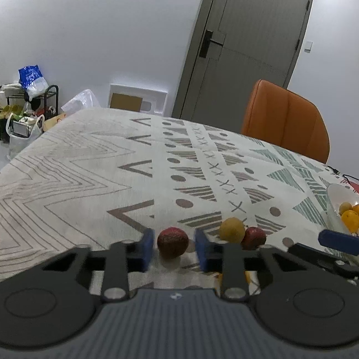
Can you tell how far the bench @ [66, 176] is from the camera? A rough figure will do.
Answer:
20 centimetres
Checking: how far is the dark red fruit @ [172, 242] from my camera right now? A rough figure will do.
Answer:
16 centimetres
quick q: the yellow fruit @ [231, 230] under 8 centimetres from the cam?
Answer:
Nope
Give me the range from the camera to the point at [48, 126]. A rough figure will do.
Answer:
131 centimetres
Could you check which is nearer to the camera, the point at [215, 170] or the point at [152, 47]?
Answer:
The point at [215, 170]
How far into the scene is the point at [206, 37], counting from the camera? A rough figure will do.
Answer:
127 centimetres
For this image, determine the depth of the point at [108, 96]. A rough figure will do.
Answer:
149 centimetres
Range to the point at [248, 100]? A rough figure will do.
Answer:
157 centimetres
